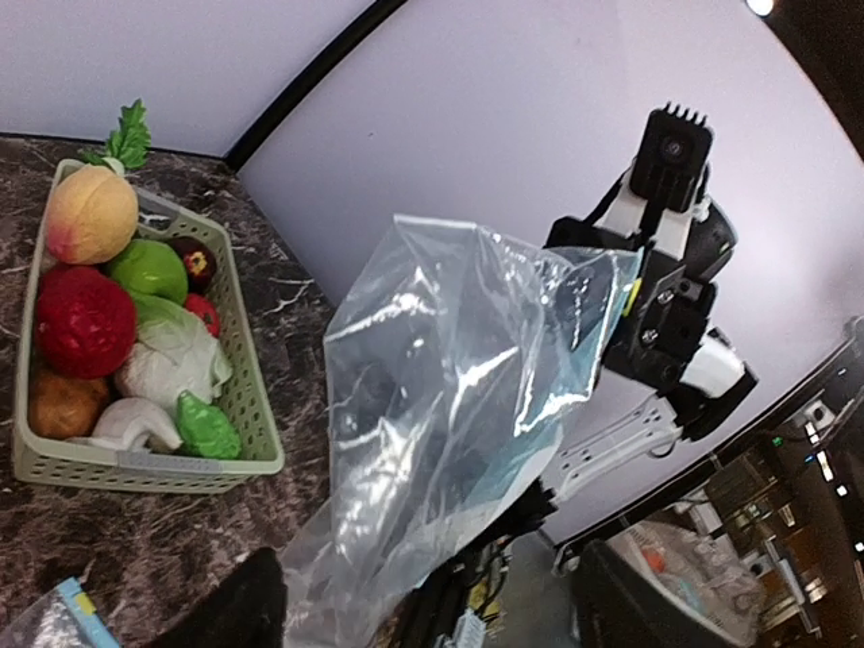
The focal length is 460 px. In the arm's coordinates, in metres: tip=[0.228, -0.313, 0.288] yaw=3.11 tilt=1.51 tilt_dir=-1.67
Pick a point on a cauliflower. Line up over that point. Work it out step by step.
Cauliflower: pixel (169, 366)
Spot straight below the gripper: below the image
Offset right in the image ≈ -0.072 m
Offset up in the image ≈ 0.197 m
Image right, in the arm's axes = (cos(yaw), sin(yaw)) = (cos(3.11), sin(3.11)) = (-1.000, 0.032)
Image up, in the arm's axes = (-sin(yaw), cos(yaw)) = (-0.032, -1.000)
Move = offset right × image right + offset up × image up = -0.072 × (-1.000, 0.032) + 0.197 × (-0.032, -1.000) = (0.066, -0.199) m
New position = tip + move = (0.228, -0.313) + (0.066, -0.199) = (0.294, -0.512) m
Length of the move = √(0.066² + (-0.199)²) = 0.210 m
Lined up before moving (within 0.02 m)? 0.210 ≥ 0.02, so no
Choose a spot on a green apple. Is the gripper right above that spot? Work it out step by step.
Green apple: pixel (150, 267)
Spot straight below the gripper: below the image
Offset right in the image ≈ -0.136 m
Offset up in the image ≈ 0.258 m
Image right, in the arm's axes = (cos(yaw), sin(yaw)) = (cos(3.11), sin(3.11)) = (-1.000, 0.032)
Image up, in the arm's axes = (-sin(yaw), cos(yaw)) = (-0.032, -1.000)
Move = offset right × image right + offset up × image up = -0.136 × (-1.000, 0.032) + 0.258 × (-0.032, -1.000) = (0.128, -0.262) m
New position = tip + move = (0.228, -0.313) + (0.128, -0.262) = (0.356, -0.575) m
Length of the move = √(0.128² + (-0.262)²) = 0.292 m
Lined up (within 0.02 m)? 0.292 ≥ 0.02, so no
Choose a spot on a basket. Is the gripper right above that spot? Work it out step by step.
Basket: pixel (250, 405)
Spot straight below the gripper: below the image
Offset right in the image ≈ 0.004 m
Offset up in the image ≈ 0.246 m
Image right, in the arm's axes = (cos(yaw), sin(yaw)) = (cos(3.11), sin(3.11)) = (-1.000, 0.032)
Image up, in the arm's axes = (-sin(yaw), cos(yaw)) = (-0.032, -1.000)
Move = offset right × image right + offset up × image up = 0.004 × (-1.000, 0.032) + 0.246 × (-0.032, -1.000) = (-0.012, -0.246) m
New position = tip + move = (0.228, -0.313) + (-0.012, -0.246) = (0.216, -0.559) m
Length of the move = √((-0.012)² + (-0.246)²) = 0.246 m
Lined up (within 0.02 m)? 0.246 ≥ 0.02, so no
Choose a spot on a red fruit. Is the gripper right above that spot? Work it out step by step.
Red fruit: pixel (84, 321)
Spot straight below the gripper: below the image
Offset right in the image ≈ -0.132 m
Offset up in the image ≈ 0.144 m
Image right, in the arm's axes = (cos(yaw), sin(yaw)) = (cos(3.11), sin(3.11)) = (-1.000, 0.032)
Image up, in the arm's axes = (-sin(yaw), cos(yaw)) = (-0.032, -1.000)
Move = offset right × image right + offset up × image up = -0.132 × (-1.000, 0.032) + 0.144 × (-0.032, -1.000) = (0.127, -0.148) m
New position = tip + move = (0.228, -0.313) + (0.127, -0.148) = (0.355, -0.461) m
Length of the move = √(0.127² + (-0.148)²) = 0.195 m
Lined up (within 0.02 m)? 0.195 ≥ 0.02, so no
